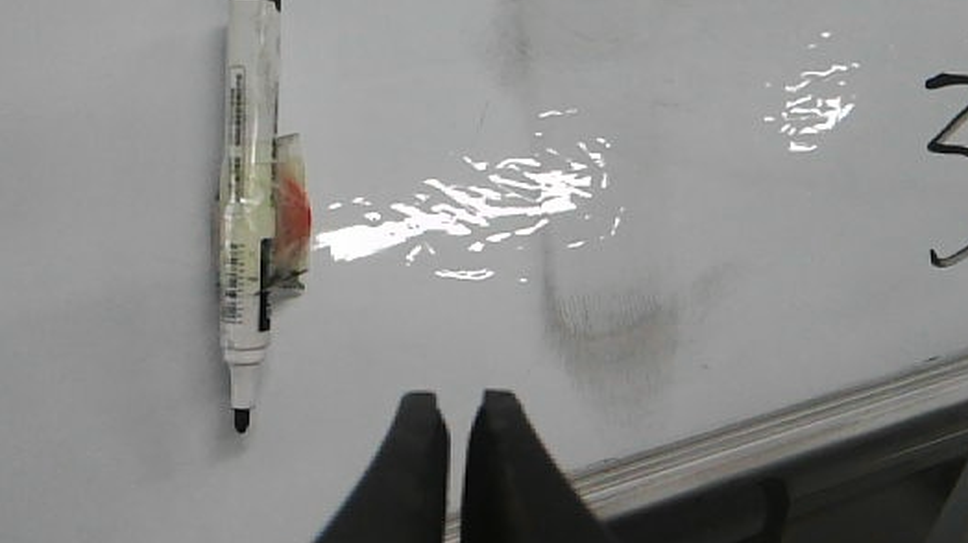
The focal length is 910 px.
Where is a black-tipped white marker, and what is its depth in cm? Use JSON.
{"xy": [250, 218], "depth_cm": 26.9}
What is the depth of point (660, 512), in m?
0.320
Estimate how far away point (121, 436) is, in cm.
28.4
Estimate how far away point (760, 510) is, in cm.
43.8
